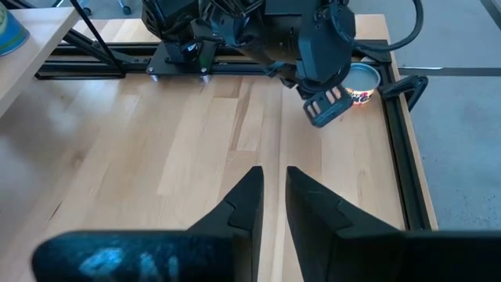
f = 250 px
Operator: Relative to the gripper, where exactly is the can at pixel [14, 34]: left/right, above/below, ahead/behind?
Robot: left 33cm, up 7cm and forward 27cm
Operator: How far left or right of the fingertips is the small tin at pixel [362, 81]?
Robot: right 17cm
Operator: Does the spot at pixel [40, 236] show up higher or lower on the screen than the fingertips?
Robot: lower
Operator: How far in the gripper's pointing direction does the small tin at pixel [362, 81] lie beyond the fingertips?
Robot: about 32cm
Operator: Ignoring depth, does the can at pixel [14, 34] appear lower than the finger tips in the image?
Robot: no
